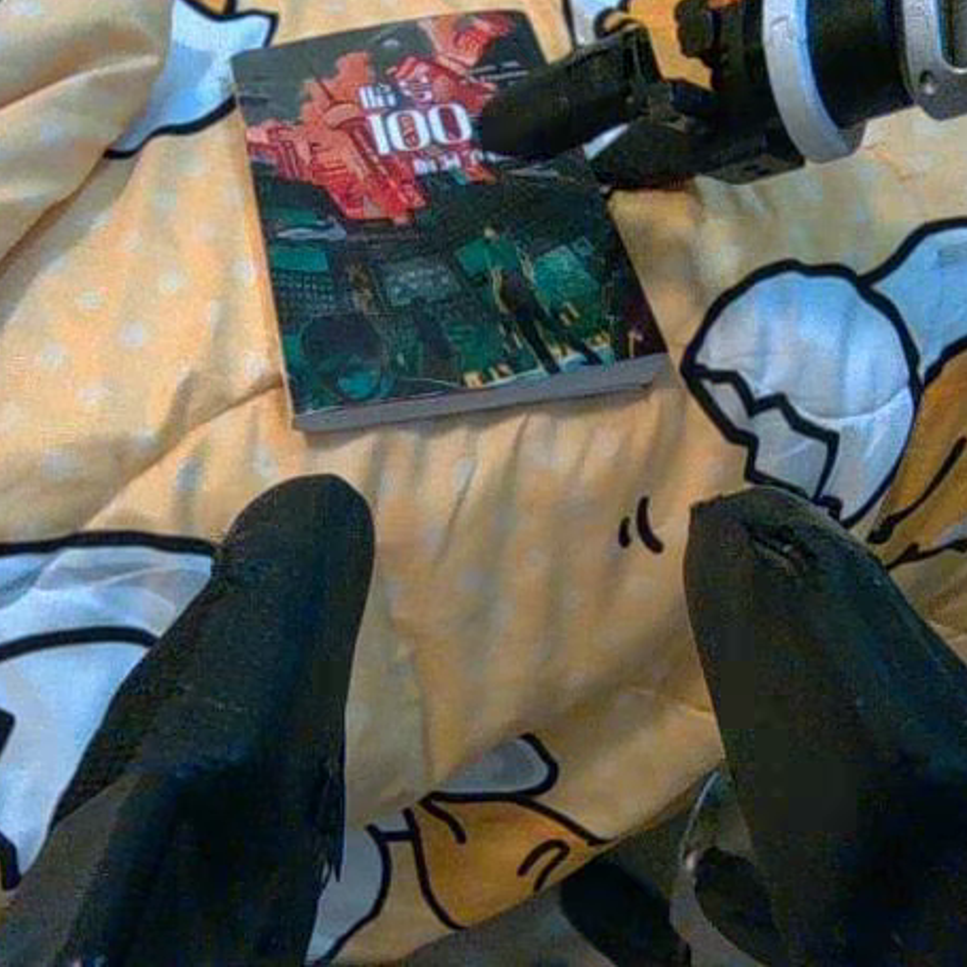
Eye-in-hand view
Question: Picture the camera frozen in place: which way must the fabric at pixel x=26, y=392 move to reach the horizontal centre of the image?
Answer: right

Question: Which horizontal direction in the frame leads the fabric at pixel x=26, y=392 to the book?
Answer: right

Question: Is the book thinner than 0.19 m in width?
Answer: yes

